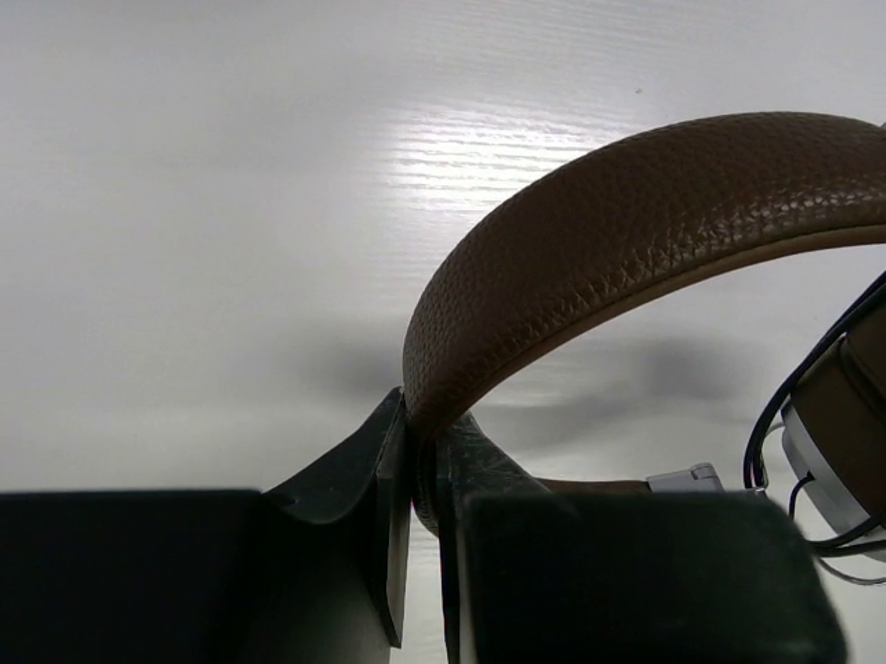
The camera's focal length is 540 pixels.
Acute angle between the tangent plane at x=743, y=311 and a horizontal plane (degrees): 0°
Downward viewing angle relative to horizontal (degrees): 80°
